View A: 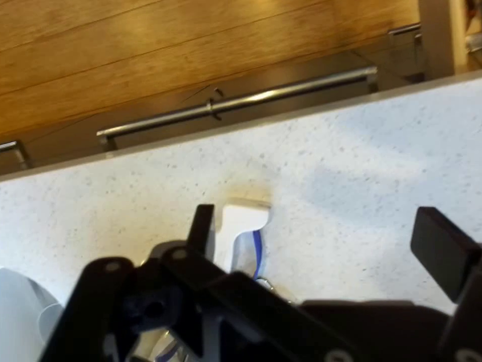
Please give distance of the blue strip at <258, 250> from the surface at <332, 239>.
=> ~76 millimeters
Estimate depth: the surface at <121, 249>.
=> The depth is 424 millimeters.
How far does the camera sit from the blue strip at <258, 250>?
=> Looks like 382 millimeters.
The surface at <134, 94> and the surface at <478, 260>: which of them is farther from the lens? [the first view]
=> The surface at <134, 94> is the farther one.
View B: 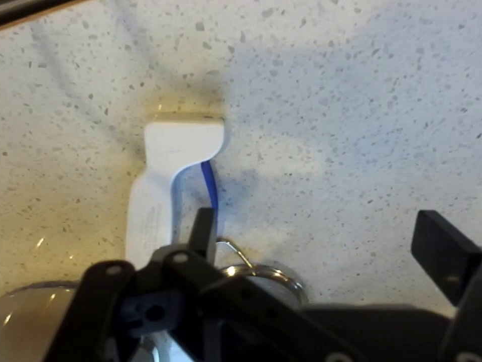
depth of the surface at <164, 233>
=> 245 millimeters, roughly.
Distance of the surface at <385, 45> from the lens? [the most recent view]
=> Around 210 millimeters.
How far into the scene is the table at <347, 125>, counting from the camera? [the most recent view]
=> Looks like 231 millimeters.
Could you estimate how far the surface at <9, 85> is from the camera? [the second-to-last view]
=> It's 1380 millimeters away.
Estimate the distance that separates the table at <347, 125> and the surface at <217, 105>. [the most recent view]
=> roughly 82 millimeters
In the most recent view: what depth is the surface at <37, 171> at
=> It's 234 millimeters away.
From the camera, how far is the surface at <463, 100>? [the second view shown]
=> Around 228 millimeters.
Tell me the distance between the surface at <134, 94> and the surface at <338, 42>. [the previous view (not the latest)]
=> My estimate is 715 millimeters.
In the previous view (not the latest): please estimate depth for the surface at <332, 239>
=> Maybe 373 millimeters.
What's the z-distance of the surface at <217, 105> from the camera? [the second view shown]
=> The depth is 220 millimeters.
